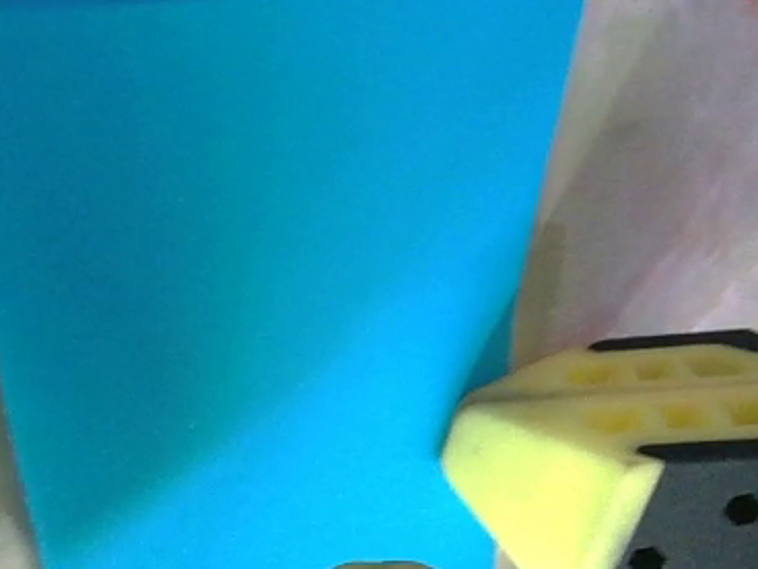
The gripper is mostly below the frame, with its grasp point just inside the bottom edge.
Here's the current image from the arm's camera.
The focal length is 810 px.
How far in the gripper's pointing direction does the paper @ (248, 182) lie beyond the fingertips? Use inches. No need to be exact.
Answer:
1 in
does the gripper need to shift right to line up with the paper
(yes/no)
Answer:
no
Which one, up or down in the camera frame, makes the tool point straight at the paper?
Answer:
up
